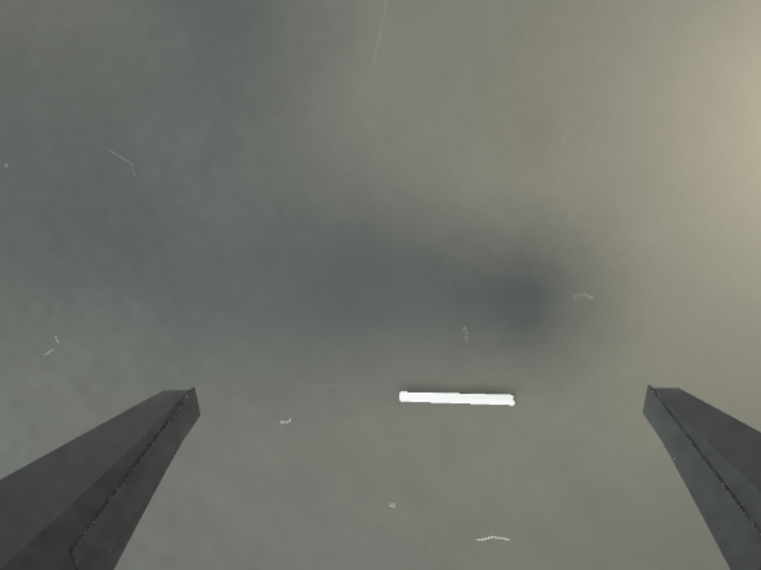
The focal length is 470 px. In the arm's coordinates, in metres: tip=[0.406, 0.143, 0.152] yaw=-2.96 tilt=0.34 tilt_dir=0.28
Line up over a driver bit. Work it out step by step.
Driver bit: at (457, 398)
Spot straight below the gripper: (484, 286)
Error right in the picture ~ -0.006 m
Error up in the picture ~ -0.041 m
Picture right, in the arm's axes = (cos(yaw), sin(yaw)) = (cos(-2.96), sin(-2.96)) = (-0.984, -0.181)
Picture up, in the arm's axes = (-sin(yaw), cos(yaw)) = (0.181, -0.984)
Move = error right * picture right + error up * picture up = -0.006 * (-0.984, -0.181) + (-0.041) * (0.181, -0.984) = (-0.002, 0.041) m
Target = tip + move = (0.406, 0.143) + (-0.002, 0.041) = (0.404, 0.184) m
Distance to move = sqrt((-0.002)**2 + 0.041**2) = 0.041 m
Lined up before moving (within 0.02 m)? 0.041 >= 0.02, so no
